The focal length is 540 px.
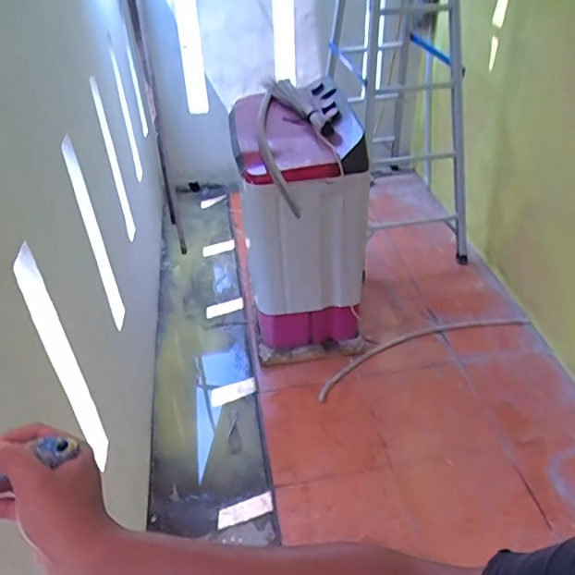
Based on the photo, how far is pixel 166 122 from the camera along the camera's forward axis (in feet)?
8.280

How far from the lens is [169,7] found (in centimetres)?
232.2

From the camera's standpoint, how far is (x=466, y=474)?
174.8cm

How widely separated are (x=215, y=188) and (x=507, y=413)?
71.73 inches

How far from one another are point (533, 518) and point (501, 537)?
0.390 ft

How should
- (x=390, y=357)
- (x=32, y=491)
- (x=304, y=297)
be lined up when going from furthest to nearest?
(x=390, y=357) > (x=304, y=297) > (x=32, y=491)

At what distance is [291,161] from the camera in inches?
61.63

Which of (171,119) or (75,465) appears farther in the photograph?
(171,119)

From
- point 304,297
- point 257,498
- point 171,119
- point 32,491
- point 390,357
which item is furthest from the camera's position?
point 171,119

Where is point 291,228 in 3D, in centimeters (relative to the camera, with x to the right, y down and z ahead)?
(1.2, -16.6, 151.9)

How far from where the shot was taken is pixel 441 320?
2215mm

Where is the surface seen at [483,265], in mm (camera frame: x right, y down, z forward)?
(873, -97, 2387)

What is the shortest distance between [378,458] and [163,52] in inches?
76.33

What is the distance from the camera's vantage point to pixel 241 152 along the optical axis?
166.9cm

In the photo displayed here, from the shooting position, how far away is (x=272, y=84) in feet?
6.081

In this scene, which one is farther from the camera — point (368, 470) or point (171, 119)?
point (171, 119)

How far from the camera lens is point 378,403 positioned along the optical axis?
1870 millimetres

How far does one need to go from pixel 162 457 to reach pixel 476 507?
1.058m

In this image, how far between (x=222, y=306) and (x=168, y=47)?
1.213 m

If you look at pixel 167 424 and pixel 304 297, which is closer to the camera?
pixel 304 297

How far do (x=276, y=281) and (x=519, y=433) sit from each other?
37.37 inches

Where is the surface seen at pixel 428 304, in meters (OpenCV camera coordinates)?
(0.615, 0.075, 2.343)

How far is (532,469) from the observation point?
171.9 centimetres
